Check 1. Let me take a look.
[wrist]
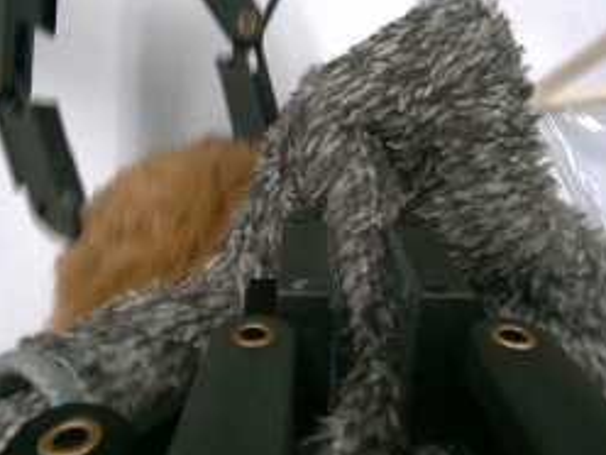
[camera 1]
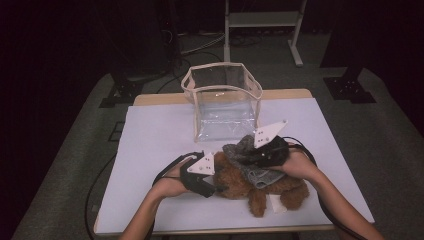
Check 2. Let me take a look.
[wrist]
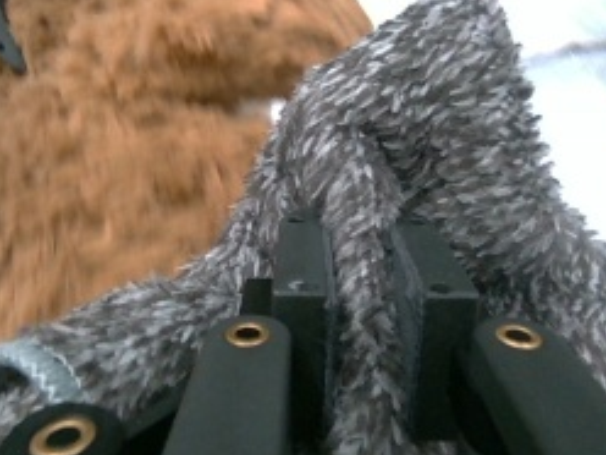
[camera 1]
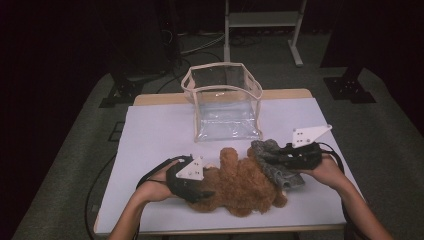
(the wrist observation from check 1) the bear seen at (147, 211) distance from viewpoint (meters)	0.136
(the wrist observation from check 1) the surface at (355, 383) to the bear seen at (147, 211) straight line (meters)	0.079
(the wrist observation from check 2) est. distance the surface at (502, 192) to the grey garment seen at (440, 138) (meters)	0.014
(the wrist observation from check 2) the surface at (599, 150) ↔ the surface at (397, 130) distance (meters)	0.277
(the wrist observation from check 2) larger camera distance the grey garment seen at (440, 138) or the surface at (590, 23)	surface at (590, 23)
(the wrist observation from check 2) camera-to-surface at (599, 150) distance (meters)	0.319
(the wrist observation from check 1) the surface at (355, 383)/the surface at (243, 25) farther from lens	surface at (243, 25)
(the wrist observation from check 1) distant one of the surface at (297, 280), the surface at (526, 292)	surface at (526, 292)
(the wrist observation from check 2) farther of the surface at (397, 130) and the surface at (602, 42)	surface at (602, 42)
